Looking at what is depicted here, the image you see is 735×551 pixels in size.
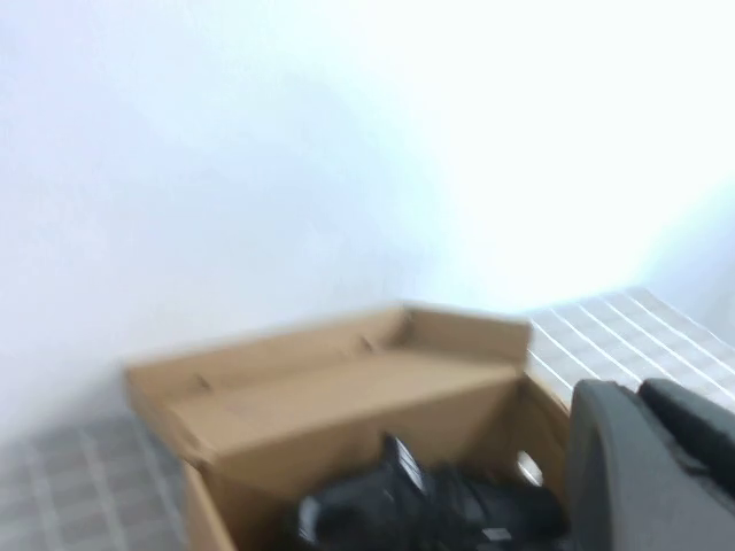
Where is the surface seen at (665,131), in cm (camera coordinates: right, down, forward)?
(38.1, -20.3, 88.7)

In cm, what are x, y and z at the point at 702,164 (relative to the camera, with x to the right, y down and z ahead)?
(46.0, -17.3, 95.5)

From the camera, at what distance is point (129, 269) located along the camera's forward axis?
0.619 m

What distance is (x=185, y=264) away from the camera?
64.6 centimetres

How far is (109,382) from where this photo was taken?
671 millimetres

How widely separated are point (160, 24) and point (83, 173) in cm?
13.1

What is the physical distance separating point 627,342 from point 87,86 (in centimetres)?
74.1

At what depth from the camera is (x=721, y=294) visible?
114.4cm

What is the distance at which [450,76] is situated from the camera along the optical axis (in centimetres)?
68.9

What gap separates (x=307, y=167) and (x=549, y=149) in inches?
12.23

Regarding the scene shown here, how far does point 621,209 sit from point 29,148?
71.4 cm

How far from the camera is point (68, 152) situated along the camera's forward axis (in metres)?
0.544

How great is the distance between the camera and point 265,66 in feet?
1.929

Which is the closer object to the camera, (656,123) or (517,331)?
(517,331)

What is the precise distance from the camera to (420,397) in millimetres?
603

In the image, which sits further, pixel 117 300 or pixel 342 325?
pixel 342 325

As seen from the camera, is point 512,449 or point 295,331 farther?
point 295,331

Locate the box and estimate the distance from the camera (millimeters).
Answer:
[346,380], 693 millimeters
